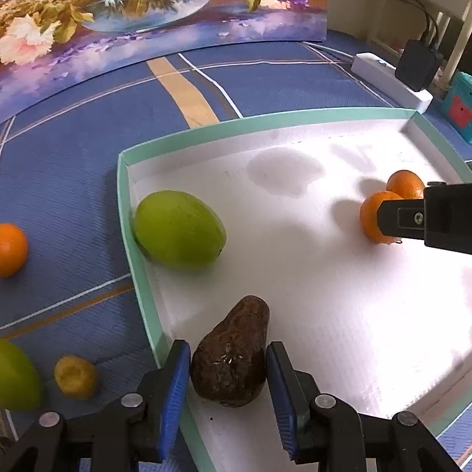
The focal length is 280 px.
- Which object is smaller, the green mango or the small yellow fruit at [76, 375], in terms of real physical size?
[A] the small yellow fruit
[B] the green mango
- [A]
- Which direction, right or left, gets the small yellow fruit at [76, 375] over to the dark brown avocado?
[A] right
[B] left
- [A]
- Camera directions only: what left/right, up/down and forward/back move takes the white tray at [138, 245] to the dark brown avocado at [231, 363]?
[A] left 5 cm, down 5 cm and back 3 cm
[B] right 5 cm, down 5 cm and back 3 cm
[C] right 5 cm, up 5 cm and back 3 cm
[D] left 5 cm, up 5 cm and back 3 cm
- [B]
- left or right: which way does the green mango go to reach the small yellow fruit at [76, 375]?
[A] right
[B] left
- [B]
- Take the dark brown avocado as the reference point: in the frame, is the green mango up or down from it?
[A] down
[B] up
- [B]
